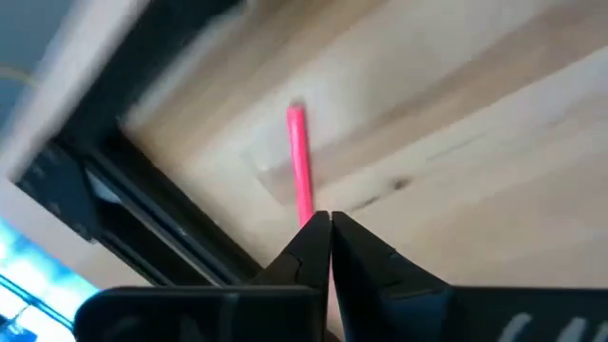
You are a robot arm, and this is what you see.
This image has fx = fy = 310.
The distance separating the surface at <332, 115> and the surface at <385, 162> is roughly 0.035 meters.
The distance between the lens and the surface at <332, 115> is 0.143 meters.
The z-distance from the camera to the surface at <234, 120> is 0.156 meters.
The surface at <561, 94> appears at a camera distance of 0.116 meters.
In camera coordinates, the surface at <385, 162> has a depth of 0.150 meters.
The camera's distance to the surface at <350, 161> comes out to 0.154 meters.
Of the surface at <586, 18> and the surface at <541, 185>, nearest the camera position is the surface at <586, 18>.
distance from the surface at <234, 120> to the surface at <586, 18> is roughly 0.143 meters
